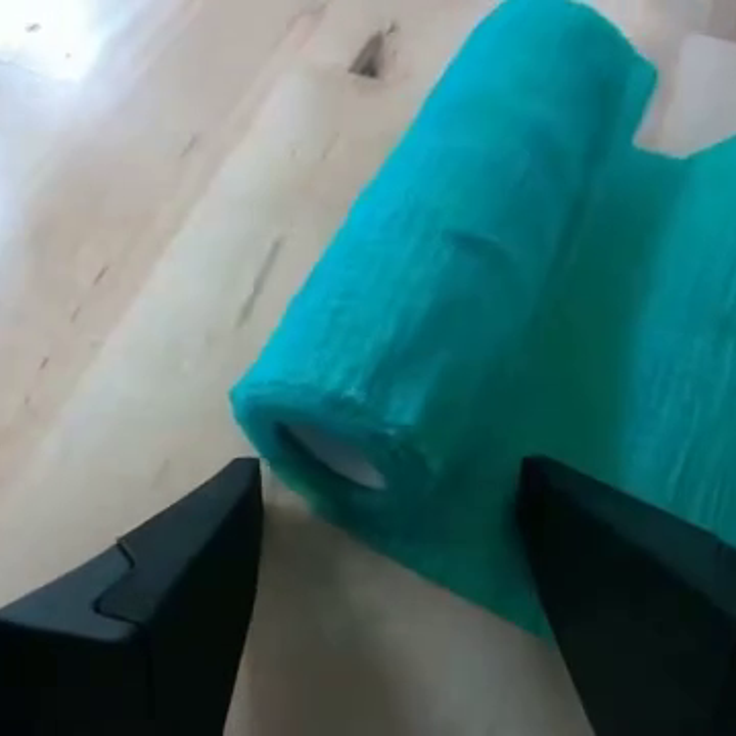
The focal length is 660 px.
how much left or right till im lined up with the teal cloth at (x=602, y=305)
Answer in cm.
4.2cm to the right
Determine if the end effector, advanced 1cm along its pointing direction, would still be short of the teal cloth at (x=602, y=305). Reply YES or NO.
YES
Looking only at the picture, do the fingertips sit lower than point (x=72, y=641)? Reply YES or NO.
NO
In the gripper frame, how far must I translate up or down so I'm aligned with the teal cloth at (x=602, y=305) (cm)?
2.5cm up
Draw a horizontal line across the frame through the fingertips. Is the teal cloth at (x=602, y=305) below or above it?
above
